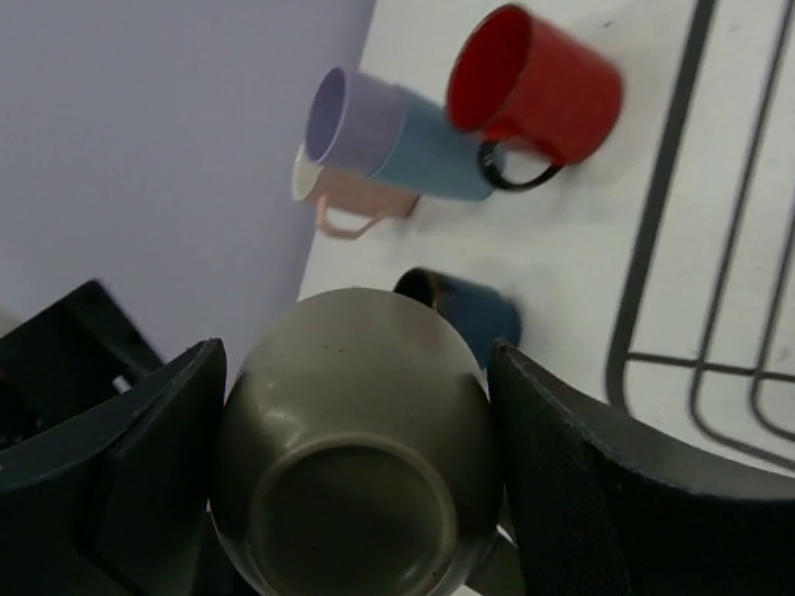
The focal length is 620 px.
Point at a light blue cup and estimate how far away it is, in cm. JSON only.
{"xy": [431, 160], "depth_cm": 46.6}
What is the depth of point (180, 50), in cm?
80.1
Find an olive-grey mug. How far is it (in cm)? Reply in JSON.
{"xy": [357, 496], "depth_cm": 11.1}
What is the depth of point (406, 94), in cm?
45.8
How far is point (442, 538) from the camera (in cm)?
11.1
